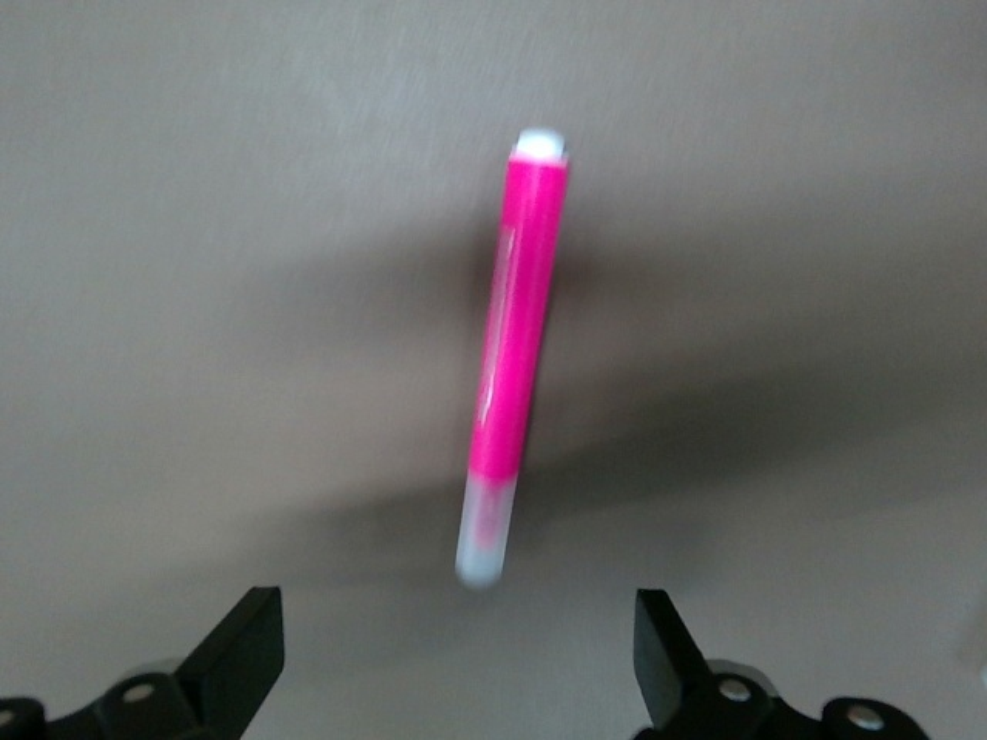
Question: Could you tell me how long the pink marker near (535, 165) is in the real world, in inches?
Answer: 5.3 in

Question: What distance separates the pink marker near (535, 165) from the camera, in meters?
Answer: 0.143 m

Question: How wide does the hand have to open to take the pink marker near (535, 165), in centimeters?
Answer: 1.4 cm

